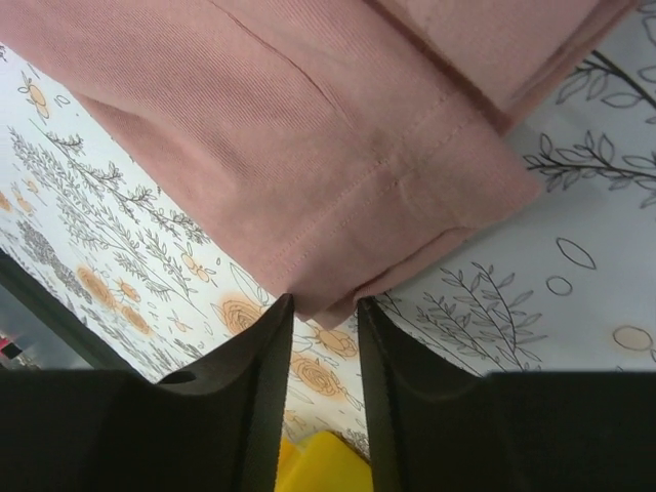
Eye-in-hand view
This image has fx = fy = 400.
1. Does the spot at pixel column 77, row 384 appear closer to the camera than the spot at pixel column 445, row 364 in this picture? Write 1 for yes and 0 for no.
1
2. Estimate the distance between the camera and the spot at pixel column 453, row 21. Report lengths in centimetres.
6.6 centimetres
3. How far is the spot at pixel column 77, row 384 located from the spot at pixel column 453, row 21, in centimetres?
7.3 centimetres
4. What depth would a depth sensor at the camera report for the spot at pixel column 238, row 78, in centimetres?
10.8 centimetres
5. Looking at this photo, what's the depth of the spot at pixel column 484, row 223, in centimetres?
9.1 centimetres
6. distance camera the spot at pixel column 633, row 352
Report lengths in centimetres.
10.5 centimetres
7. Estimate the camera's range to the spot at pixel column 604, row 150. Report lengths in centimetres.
8.3 centimetres
